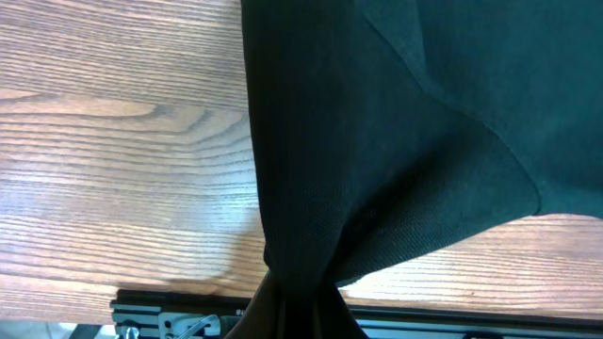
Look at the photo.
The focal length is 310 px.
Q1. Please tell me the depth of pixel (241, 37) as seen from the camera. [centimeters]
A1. 22.3 cm

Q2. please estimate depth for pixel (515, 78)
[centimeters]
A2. 21.4 cm

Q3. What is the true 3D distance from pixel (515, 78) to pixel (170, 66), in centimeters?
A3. 25.2 cm

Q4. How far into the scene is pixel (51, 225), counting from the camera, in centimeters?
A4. 28.9 cm

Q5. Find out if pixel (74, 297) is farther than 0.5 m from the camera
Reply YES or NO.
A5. NO

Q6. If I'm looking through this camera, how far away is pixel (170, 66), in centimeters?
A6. 23.1 cm

